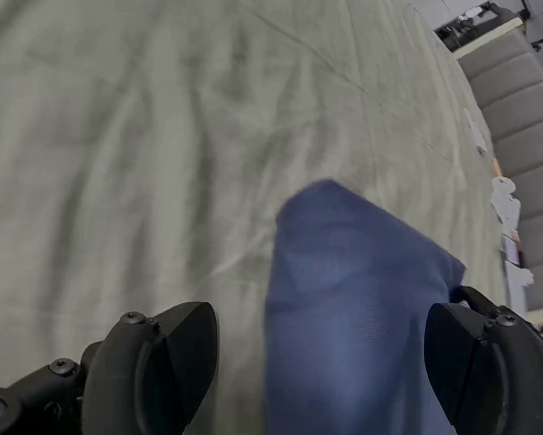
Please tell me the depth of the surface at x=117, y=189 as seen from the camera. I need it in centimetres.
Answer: 11.0 centimetres
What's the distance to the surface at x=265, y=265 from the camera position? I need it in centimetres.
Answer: 14.5 centimetres
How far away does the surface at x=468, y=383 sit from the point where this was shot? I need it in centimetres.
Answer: 6.5 centimetres
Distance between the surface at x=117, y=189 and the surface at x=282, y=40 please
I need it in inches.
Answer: 6.9 inches
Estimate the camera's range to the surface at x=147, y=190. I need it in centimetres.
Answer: 11.8 centimetres
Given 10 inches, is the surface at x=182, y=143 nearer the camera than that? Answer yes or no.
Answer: Yes
